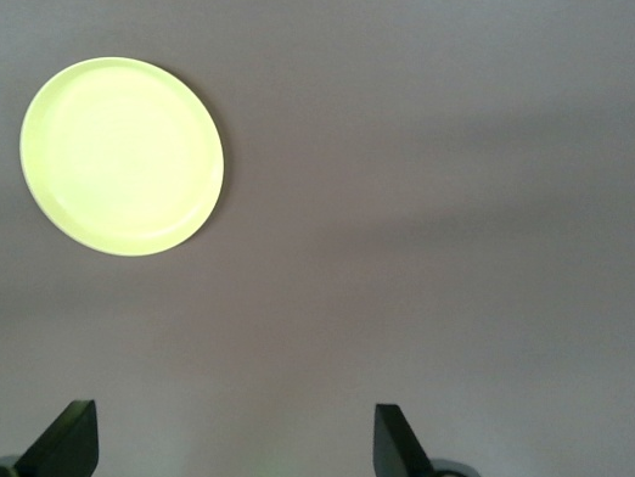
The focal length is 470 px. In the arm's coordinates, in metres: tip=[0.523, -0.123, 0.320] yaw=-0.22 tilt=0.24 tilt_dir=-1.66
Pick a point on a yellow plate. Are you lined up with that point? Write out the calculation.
Yellow plate: pixel (121, 151)
Spot straight below the gripper: (246, 192)
Gap right in the picture ≈ -0.118 m
Gap up in the picture ≈ 0.042 m
Picture right, in the arm's axes = (cos(yaw), sin(yaw)) = (cos(-0.22), sin(-0.22)) = (0.976, -0.218)
Picture up, in the arm's axes = (-sin(yaw), cos(yaw)) = (0.218, 0.976)
Move = gap right * picture right + gap up * picture up = -0.118 * (0.976, -0.218) + 0.042 * (0.218, 0.976) = (-0.106, 0.067) m
Target = tip + move = (0.523, -0.123) + (-0.106, 0.067) = (0.417, -0.056) m
Distance to move = sqrt((-0.106)^2 + 0.067^2) = 0.125 m
Lined up (within 0.02 m)? 0.125 >= 0.02, so no
